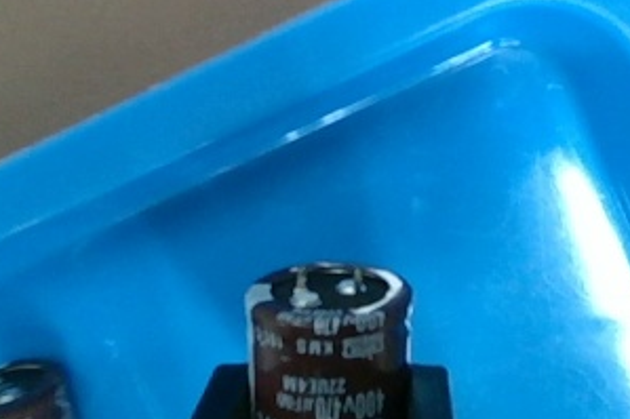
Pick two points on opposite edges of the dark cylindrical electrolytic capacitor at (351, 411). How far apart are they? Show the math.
True span: about 2.7 cm
Opposite edges: (253, 411), (405, 411)
Span in the image = 405 - 253 = 152 px
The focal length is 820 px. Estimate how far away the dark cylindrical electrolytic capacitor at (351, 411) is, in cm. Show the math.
Depth = focal length * true span / span in the image = 820 * 2.7 / 152 = 14.6 cm
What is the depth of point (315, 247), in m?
0.189
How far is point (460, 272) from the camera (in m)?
0.190
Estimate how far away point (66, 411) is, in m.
0.187
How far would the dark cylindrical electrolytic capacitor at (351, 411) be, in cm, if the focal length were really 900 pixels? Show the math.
Depth = focal length * true span / span in the image = 900 * 2.7 / 152 = 16.0 cm
